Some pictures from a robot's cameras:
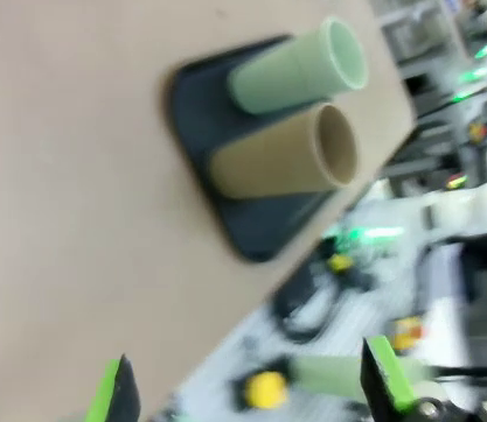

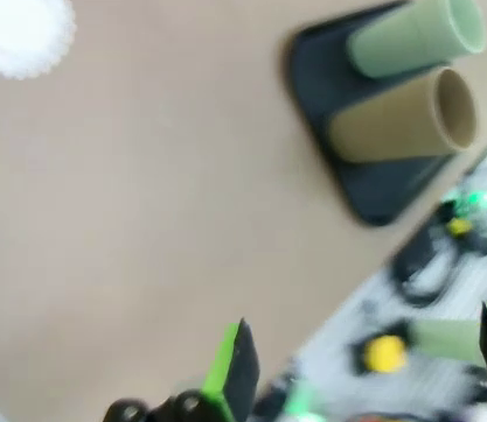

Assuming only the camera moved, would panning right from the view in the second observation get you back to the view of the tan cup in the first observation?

yes

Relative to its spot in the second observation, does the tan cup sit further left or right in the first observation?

left

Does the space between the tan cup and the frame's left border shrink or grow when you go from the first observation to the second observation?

grow

